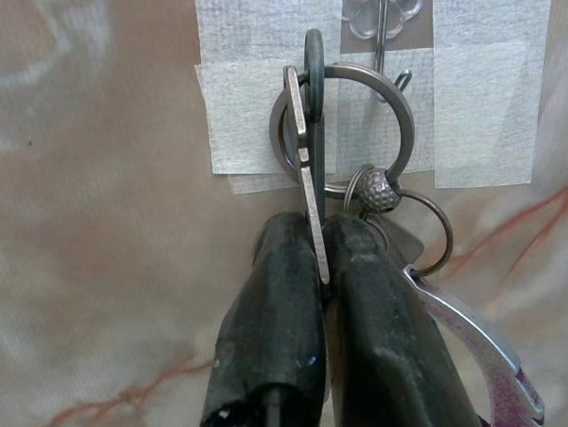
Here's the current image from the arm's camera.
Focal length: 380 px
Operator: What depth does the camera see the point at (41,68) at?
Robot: 0.083 m
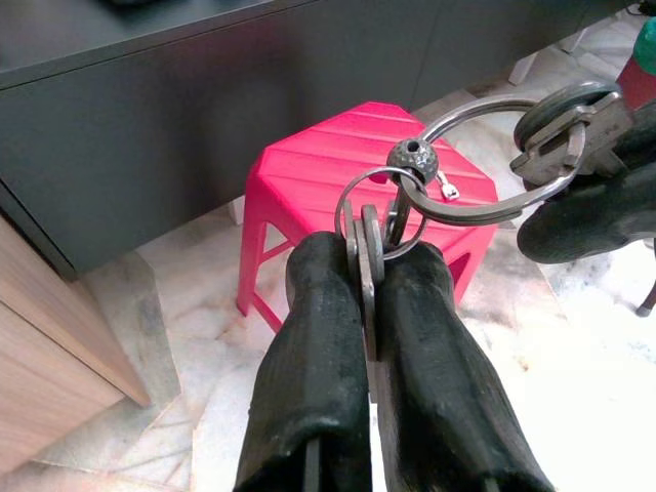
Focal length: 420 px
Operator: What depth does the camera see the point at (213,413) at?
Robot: 0.785 m
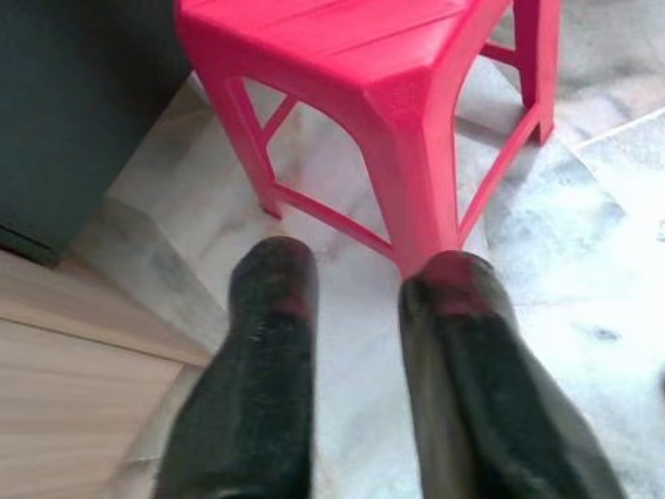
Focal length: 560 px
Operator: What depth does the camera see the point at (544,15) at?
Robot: 0.561 m
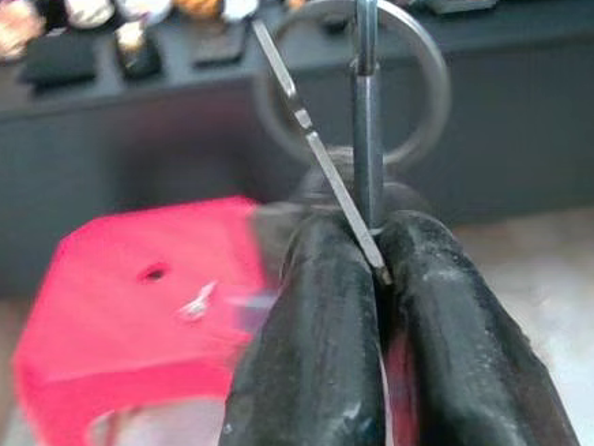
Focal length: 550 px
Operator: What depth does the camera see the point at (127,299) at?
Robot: 0.589 m
